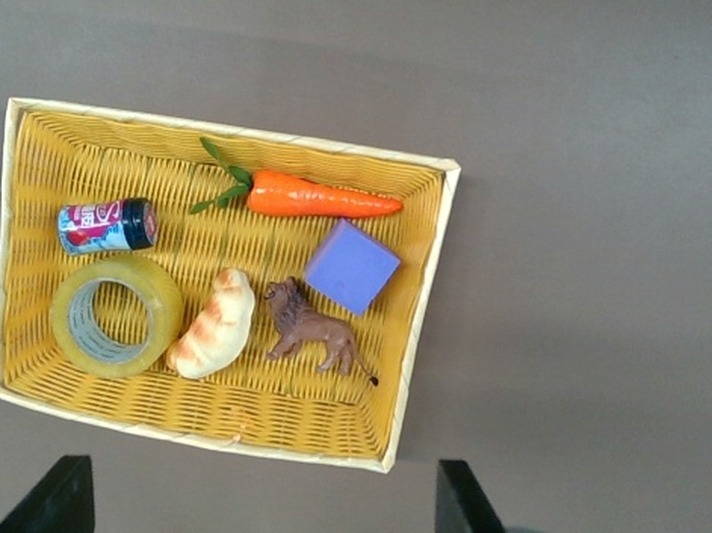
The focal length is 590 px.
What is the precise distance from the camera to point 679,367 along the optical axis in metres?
0.60

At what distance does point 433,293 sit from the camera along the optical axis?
584 millimetres

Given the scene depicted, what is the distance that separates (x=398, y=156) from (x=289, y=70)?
0.14 m

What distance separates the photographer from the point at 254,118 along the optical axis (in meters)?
0.55

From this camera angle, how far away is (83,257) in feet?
1.84

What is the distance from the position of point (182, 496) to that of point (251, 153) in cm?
37.1

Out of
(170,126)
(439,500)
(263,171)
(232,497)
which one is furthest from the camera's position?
(232,497)

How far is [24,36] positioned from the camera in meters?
0.53

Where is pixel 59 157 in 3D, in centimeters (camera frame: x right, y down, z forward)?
(-28.0, -10.3, 53.0)

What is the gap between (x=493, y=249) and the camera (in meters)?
0.58

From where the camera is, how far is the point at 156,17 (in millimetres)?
529

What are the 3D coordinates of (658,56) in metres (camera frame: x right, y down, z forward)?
(0.277, -0.193, 0.555)

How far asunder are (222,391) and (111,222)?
0.661 ft

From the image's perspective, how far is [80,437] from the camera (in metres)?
0.59

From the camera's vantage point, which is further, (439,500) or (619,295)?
(619,295)

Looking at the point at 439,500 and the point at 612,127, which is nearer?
the point at 439,500

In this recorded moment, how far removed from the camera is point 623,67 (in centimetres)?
55.5

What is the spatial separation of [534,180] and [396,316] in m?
0.18

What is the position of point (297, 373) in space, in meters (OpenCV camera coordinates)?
(-0.060, 0.108, 0.589)

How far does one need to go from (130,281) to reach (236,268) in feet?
0.34

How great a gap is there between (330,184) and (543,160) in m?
0.20

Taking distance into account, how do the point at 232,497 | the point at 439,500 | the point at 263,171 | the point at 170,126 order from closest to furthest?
the point at 439,500 → the point at 170,126 → the point at 263,171 → the point at 232,497
